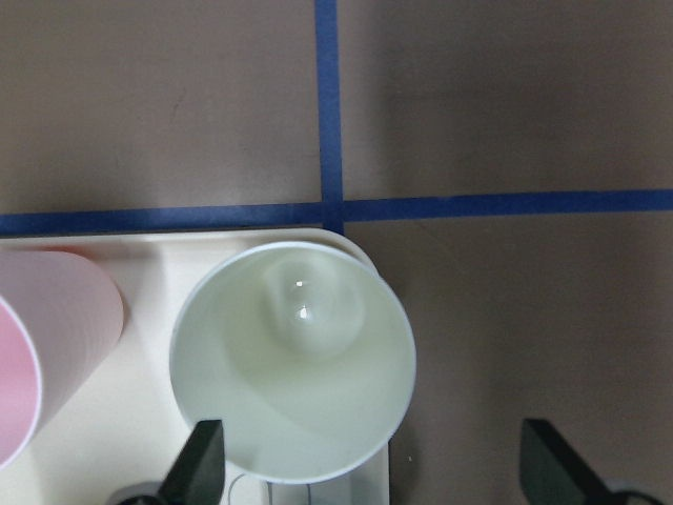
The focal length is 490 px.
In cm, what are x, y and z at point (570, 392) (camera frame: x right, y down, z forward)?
(11.1, 6.8, 23.5)

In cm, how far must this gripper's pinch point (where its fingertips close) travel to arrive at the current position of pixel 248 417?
4.7

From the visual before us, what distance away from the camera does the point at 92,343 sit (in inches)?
7.46

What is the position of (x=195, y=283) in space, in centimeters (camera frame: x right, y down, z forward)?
(-6.8, 1.5, 22.6)

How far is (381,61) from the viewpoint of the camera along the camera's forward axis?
214 mm

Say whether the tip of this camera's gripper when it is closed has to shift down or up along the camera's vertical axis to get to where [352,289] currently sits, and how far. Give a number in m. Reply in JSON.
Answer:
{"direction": "up", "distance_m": 0.041}

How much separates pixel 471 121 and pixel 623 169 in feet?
0.24

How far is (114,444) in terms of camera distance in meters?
0.24

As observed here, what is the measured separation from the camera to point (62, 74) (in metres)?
0.21

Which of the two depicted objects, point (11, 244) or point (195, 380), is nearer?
point (195, 380)

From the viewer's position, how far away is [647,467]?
241 millimetres

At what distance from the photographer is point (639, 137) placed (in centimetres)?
21.9

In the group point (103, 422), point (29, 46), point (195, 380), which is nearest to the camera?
point (195, 380)

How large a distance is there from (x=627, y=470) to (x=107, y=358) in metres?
0.26

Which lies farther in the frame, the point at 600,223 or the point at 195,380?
the point at 600,223

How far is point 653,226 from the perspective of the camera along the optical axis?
224 mm

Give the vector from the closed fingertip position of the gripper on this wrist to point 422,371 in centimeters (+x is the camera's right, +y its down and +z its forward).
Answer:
(2.7, -0.1, 7.4)

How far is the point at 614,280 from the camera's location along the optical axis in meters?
0.23

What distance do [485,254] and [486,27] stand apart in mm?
100

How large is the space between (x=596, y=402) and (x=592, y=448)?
24 mm

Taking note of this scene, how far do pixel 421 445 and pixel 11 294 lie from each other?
186 millimetres

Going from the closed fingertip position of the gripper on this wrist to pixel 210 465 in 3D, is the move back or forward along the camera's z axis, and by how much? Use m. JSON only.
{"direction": "back", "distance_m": 0.031}

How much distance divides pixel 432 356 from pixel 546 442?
10.5cm

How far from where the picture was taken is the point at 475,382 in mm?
235

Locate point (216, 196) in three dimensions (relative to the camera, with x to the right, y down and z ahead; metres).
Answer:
(-0.057, -0.025, 0.222)

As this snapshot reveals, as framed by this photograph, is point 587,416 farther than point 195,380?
Yes

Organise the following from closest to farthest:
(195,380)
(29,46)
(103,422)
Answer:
(195,380)
(29,46)
(103,422)
